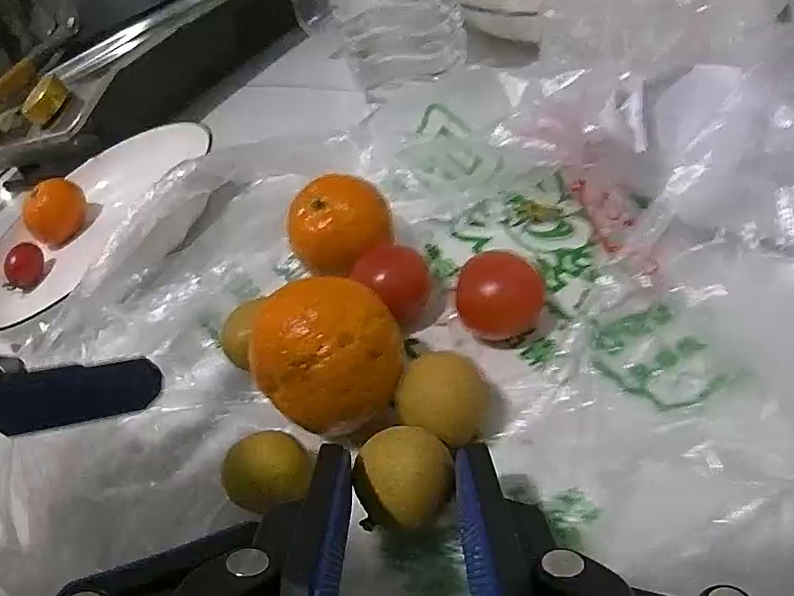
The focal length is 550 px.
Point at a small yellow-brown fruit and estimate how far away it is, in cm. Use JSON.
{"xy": [403, 477], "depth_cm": 11.6}
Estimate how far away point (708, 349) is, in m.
0.141
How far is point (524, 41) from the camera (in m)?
0.322
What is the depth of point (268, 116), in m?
0.358
